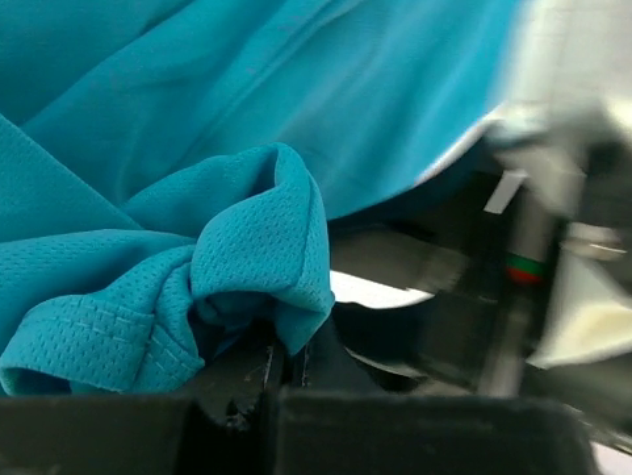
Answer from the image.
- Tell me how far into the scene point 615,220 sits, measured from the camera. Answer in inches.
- approx. 3.4 in
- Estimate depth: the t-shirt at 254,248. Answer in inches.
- approx. 4.2 in
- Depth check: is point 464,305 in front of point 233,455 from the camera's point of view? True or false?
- false
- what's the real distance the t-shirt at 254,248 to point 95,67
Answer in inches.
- approx. 3.7 in
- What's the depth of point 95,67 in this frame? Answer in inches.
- approx. 6.3 in
